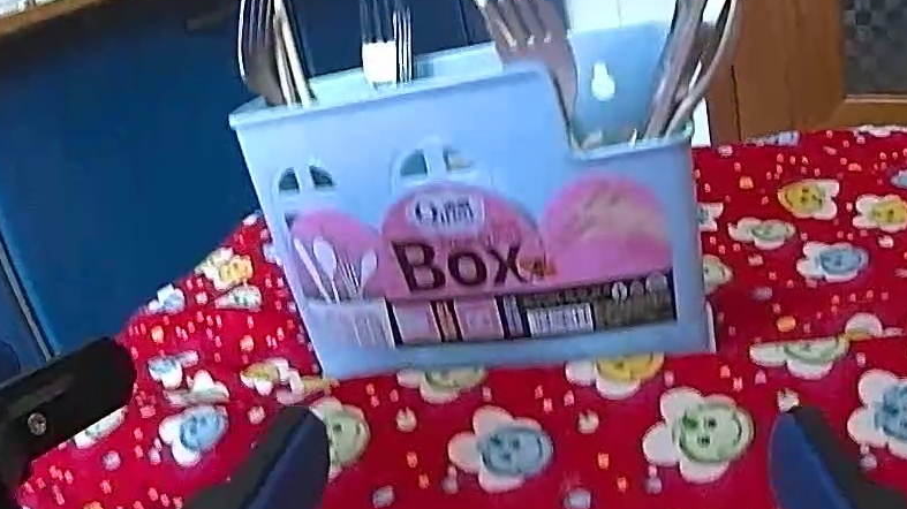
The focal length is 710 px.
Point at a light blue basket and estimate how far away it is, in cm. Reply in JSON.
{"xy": [438, 217], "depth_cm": 27.5}
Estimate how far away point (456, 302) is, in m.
0.29
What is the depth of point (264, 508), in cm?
8.5
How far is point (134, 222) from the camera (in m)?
0.67
